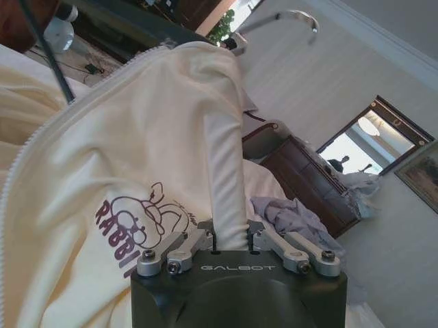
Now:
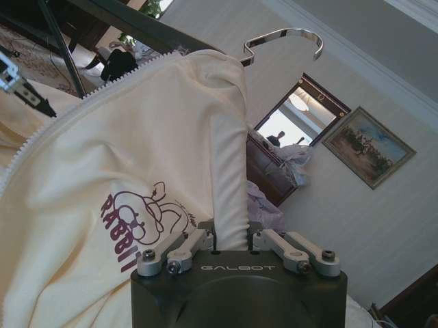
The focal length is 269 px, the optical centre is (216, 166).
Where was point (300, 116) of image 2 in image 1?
[369, 141]
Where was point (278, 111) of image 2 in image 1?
[344, 134]
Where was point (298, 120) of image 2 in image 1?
[366, 146]
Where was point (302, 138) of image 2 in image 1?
[370, 165]
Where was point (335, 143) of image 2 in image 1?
[410, 174]
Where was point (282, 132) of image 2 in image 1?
[347, 157]
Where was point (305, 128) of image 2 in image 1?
[374, 154]
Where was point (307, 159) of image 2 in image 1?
[375, 190]
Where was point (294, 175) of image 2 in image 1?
[359, 206]
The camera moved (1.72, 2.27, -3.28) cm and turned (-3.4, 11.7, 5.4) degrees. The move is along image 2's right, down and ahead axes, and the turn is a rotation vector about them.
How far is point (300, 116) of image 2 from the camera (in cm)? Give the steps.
In image 1: (369, 141)
Lens distortion: small
Corrected for the turn = (369, 141) rotated by (3.4, -11.7, -5.4) degrees = (301, 117)
Shift in x = 301 − 300 = 1 px, too small to triangulate
Depth ≈ 335.5 cm
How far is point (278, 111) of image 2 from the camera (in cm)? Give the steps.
In image 1: (344, 134)
Lens distortion: small
Corrected for the turn = (344, 134) rotated by (3.4, -11.7, -5.4) degrees = (279, 112)
Shift in x = 279 − 278 = 1 px, too small to triangulate
Depth ≈ 344.3 cm
